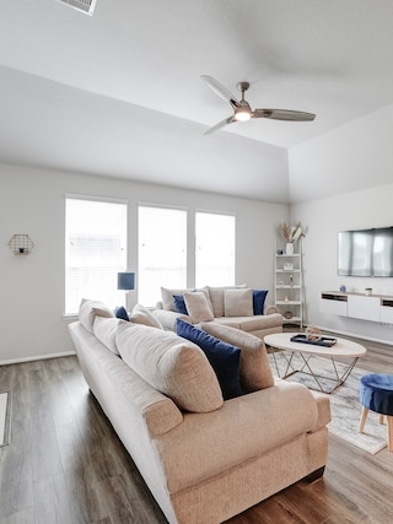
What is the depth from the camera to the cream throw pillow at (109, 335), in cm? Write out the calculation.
Edges: (121, 319), (111, 352)
True span parallel to the image plane ≈ 26.8 cm
Apparent span = √((121 - 111)² + (352 - 319)²) = 34 px
Focal length ≈ 320 px
Distance = focal length × true span / apparent span = 320 × 26.8 / 34 = 252.2 cm
